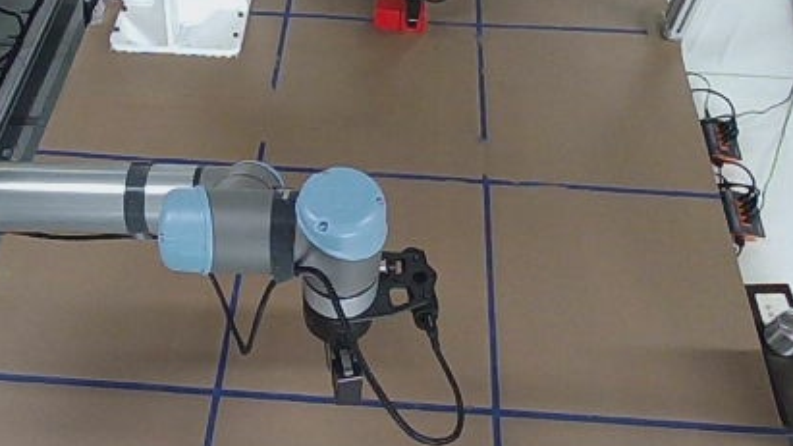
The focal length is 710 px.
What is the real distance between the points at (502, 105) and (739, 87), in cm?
56.3
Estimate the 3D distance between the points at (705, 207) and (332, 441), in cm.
73.8
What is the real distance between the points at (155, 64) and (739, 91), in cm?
120.8
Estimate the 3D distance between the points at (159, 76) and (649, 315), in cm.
97.3
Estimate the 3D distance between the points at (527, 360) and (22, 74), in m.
2.037
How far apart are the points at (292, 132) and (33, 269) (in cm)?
49.0
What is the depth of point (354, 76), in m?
1.385
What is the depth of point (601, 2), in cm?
151.0
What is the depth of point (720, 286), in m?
1.122
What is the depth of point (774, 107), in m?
1.476
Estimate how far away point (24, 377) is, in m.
1.039
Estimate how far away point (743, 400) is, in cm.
101.6
